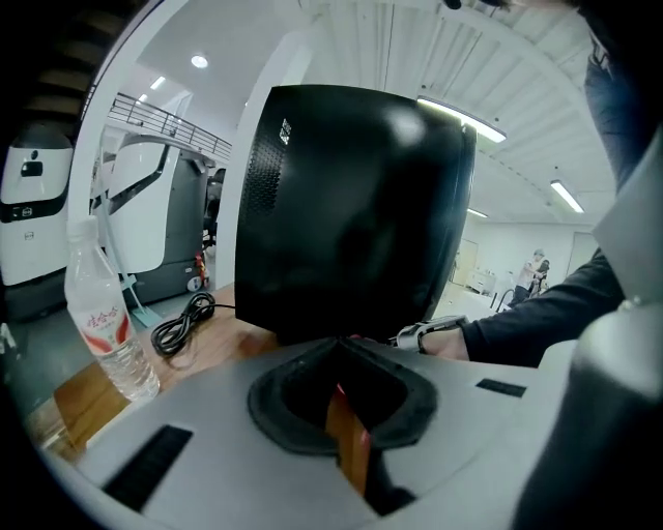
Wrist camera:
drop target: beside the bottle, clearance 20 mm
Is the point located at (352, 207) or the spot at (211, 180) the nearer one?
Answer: the point located at (352, 207)
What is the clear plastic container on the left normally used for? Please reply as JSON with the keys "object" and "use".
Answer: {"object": "plastic bottle", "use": "holding water or another drink"}
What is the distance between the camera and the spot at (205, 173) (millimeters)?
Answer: 876 mm
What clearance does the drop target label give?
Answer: 20 mm
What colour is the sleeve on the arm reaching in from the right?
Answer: Black
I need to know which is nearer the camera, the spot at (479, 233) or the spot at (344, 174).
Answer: the spot at (344, 174)
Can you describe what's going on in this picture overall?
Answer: A wide, fisheye view shows a large glossy black object standing on a wooden surface, with a clear plastic bottle and a coiled cable beside it and someone's arm reaching in from the right. Behind them is a bright indoor space with white and grey machines on the left and people in the distance on the right. Parts of a grey gripper with black fingertips fill the foreground.
